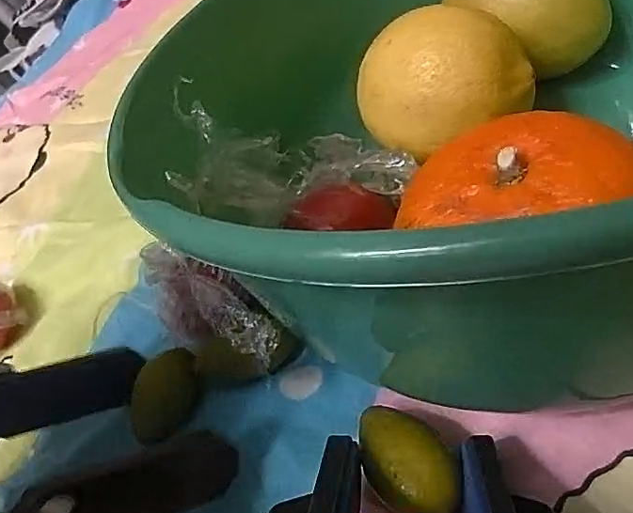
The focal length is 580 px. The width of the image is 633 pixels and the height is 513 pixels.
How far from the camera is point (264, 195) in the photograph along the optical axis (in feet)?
0.525

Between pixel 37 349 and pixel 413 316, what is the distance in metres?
0.199

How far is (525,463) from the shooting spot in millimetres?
113

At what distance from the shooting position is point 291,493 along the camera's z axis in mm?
134

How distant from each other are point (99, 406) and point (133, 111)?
0.288 ft

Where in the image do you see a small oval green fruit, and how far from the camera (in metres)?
(409,461), 0.109 metres

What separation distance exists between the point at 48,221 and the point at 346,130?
18.1 centimetres

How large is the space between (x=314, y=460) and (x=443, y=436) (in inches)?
1.30

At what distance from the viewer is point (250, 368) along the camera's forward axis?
154 millimetres

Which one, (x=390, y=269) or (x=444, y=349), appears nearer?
(x=390, y=269)

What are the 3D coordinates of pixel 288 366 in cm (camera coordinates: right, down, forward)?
(-0.8, 3.1, 16.0)

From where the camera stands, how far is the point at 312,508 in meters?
0.092

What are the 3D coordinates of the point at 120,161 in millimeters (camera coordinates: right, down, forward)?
(-43, -21, 121)

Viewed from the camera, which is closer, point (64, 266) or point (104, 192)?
point (64, 266)

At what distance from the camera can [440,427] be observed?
0.128 metres

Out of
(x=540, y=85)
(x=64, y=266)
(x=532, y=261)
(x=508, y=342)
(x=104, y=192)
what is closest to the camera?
(x=532, y=261)

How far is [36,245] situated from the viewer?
0.284 metres

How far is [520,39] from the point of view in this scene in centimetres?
17.4
